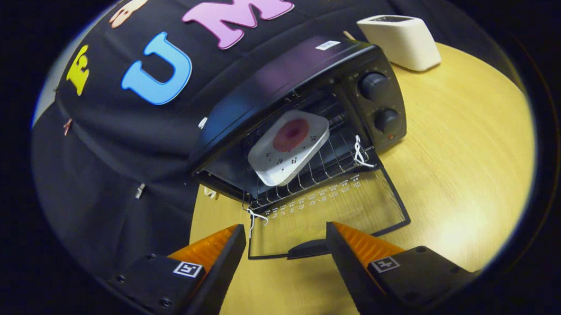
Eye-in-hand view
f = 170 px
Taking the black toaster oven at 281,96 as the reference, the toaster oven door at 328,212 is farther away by 0.10 m.
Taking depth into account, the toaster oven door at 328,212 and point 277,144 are 0.16 m apart.
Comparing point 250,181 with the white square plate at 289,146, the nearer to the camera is the white square plate at 289,146.
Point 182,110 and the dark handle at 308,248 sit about 0.73 m from each other.
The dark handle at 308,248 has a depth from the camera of 0.24 m.
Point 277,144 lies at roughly 0.31 m from the camera.
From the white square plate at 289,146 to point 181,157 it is 0.70 m.
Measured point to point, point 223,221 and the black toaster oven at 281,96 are 0.41 m apart.
